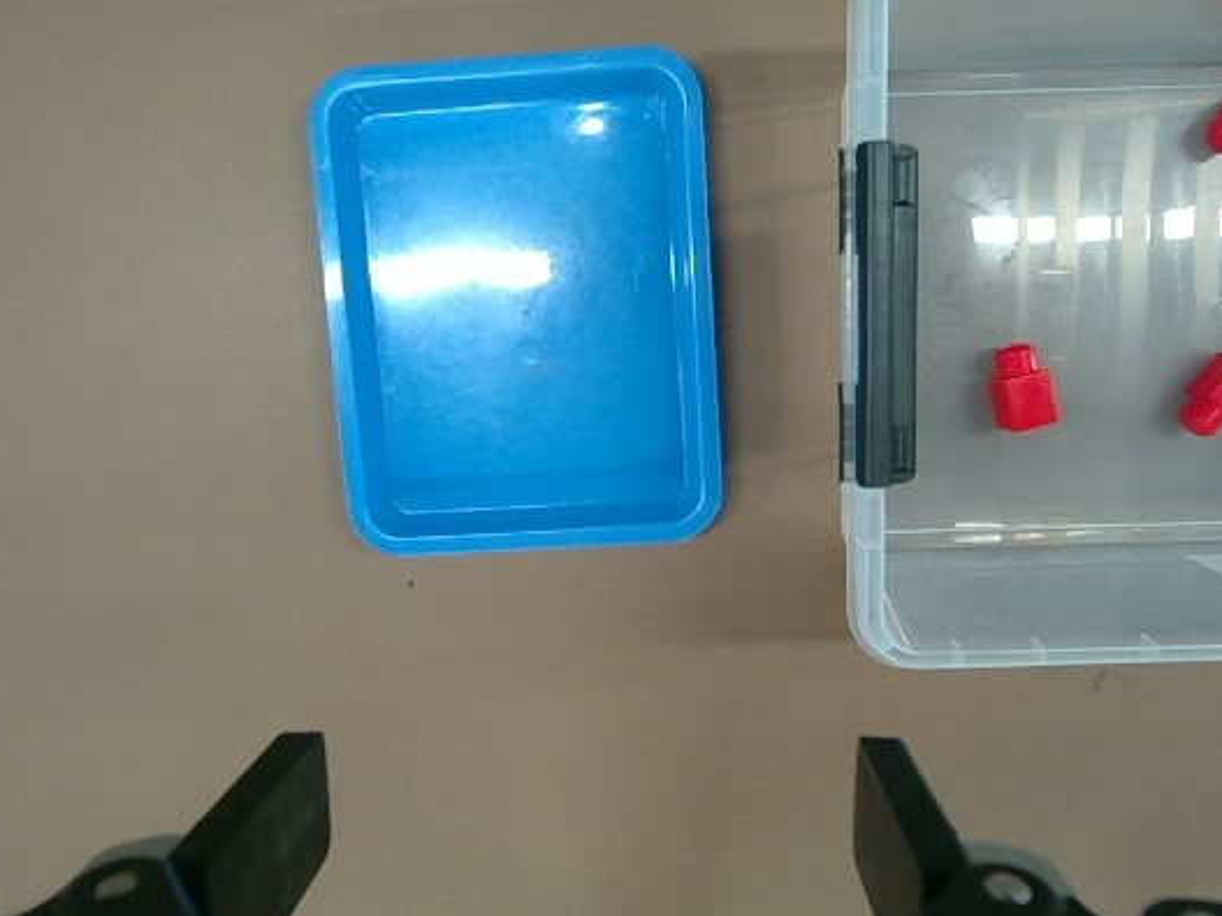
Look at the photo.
The camera sees the red block at (1023, 388) at a depth of 60.3 centimeters.
The real-world distance between the blue tray at (339, 302) and the red block at (1023, 388) is approximately 46.8 centimeters.
Side to side, the width of the blue tray at (339, 302) is about 26.4 centimeters.
Along the camera's viewing axis, the blue tray at (339, 302) is 61.6 centimeters out.
